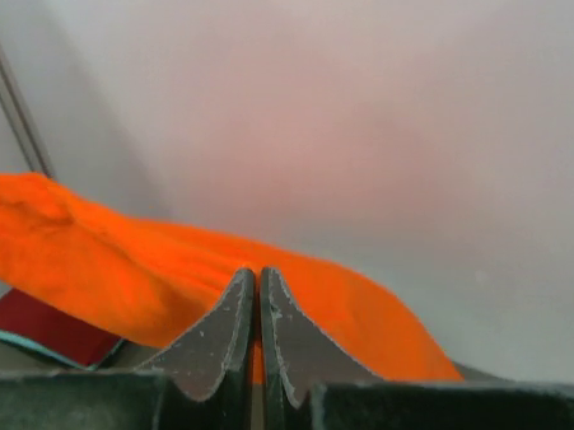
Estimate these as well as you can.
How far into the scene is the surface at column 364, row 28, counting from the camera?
19.2 inches.
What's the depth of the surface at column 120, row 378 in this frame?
1.4 inches.
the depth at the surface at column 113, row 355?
29.3 inches.
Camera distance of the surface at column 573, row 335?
23.0 inches.
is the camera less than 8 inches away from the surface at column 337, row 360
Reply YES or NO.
YES.
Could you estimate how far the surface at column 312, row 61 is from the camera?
21.0 inches.
